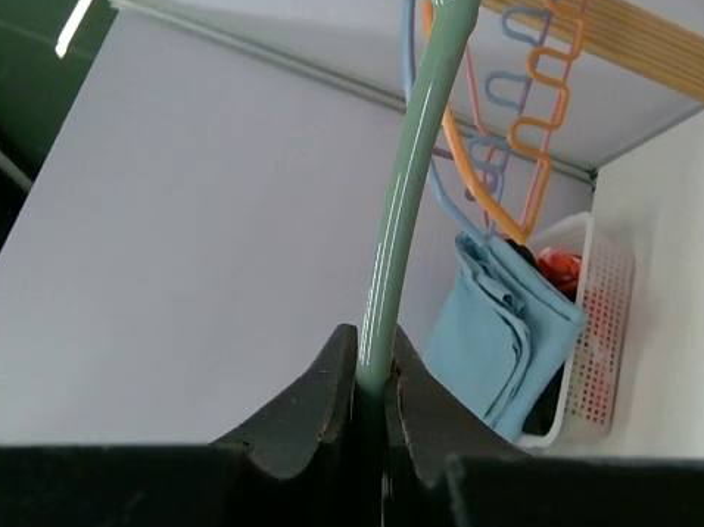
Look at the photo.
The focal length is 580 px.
pixel (18, 41) camera range ... 78.8 inches.
foreground pick, pixel (109, 180) vs pixel (609, 65) ... Pixel (609, 65).
pixel (340, 92) observed depth ... 42.2 inches.
